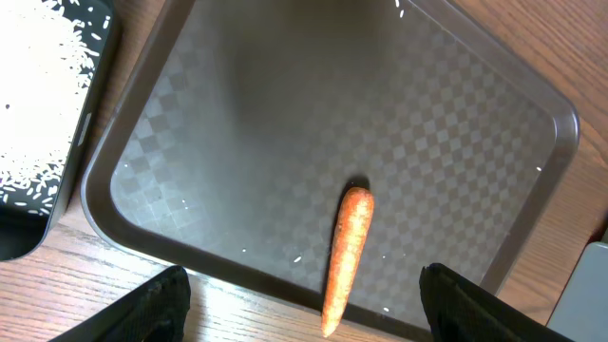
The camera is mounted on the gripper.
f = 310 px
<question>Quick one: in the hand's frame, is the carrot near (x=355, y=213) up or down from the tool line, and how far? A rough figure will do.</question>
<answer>8 centimeters down</answer>
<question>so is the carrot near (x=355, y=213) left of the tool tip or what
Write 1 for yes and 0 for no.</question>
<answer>0</answer>
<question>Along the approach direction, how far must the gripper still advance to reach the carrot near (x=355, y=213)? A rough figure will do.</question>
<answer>15 centimeters</answer>
